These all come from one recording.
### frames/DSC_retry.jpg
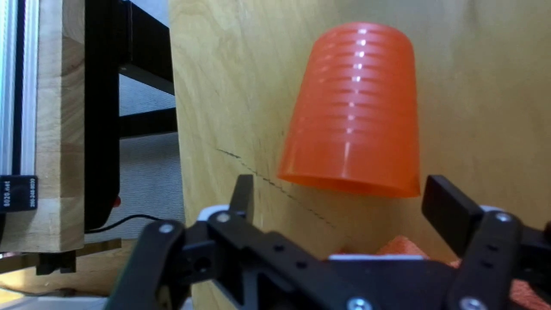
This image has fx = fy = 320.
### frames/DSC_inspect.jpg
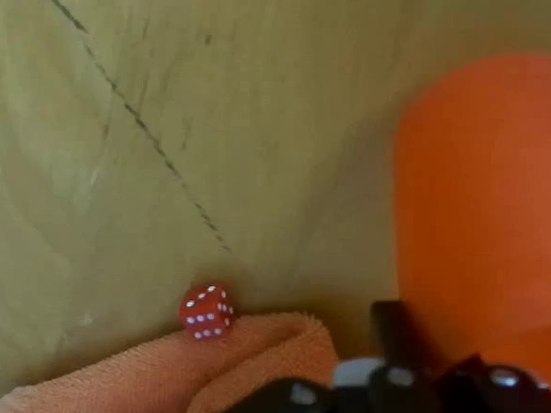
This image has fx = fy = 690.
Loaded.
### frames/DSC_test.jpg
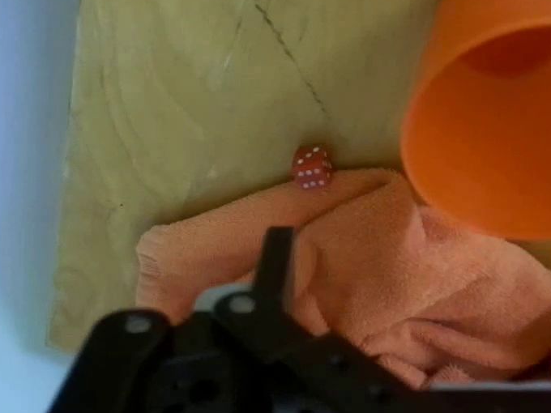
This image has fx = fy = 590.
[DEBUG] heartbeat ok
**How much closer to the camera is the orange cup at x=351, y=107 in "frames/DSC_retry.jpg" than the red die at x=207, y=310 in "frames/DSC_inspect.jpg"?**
4.1 inches

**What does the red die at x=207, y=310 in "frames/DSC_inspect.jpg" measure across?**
around 0.8 inches

